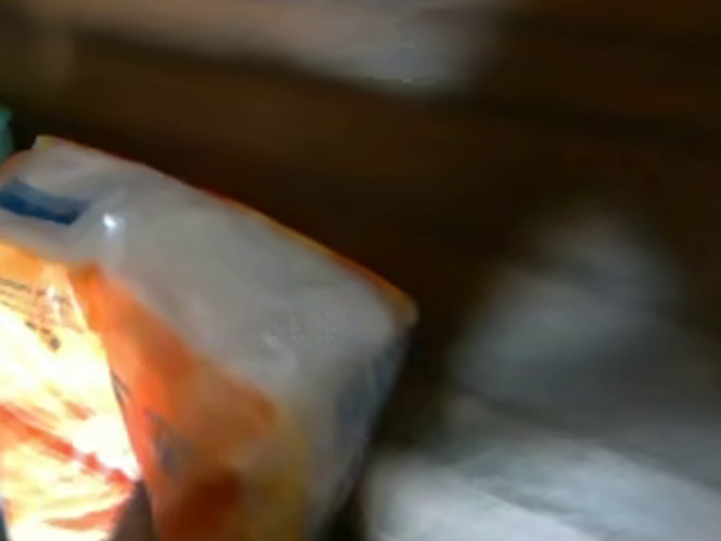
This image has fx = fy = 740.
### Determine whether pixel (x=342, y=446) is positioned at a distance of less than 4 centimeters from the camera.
No

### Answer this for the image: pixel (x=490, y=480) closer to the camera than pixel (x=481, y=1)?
No

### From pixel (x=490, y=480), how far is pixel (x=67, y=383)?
~5.1 centimeters

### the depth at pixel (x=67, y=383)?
~7.8 centimeters

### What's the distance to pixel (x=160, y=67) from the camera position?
~7.8 centimeters

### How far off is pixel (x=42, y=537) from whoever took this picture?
~9.7 centimeters

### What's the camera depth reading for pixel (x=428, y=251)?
~7.8 centimeters

